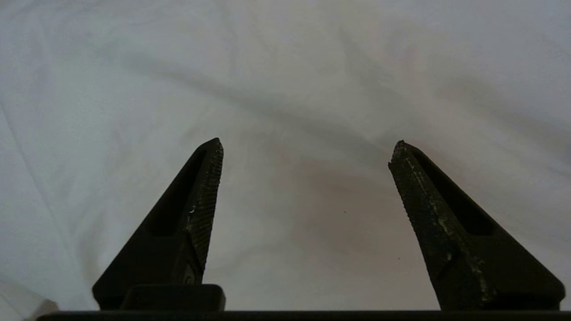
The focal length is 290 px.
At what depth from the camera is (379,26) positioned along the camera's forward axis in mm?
149

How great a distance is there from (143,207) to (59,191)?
0.05 metres

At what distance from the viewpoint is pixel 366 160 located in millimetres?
154

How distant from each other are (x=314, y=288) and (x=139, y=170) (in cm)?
12.6

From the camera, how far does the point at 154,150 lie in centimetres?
17.0

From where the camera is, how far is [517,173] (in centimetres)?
14.3

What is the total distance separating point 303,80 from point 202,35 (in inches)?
2.44

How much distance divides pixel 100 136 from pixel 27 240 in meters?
0.10

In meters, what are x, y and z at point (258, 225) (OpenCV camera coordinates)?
(-0.017, 0.038, 0.170)

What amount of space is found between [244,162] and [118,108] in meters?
0.08

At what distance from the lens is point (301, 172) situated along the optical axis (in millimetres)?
162

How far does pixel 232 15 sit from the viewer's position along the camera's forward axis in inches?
6.29

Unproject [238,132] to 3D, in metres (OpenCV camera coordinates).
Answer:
(-0.027, -0.016, 0.161)

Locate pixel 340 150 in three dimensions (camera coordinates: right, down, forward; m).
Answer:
(0.029, -0.006, 0.155)

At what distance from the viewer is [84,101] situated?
17.0 cm

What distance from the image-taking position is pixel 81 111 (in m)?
0.17

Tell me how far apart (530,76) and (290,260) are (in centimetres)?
15.8

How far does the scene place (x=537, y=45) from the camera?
146mm

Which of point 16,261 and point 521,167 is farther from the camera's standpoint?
point 16,261
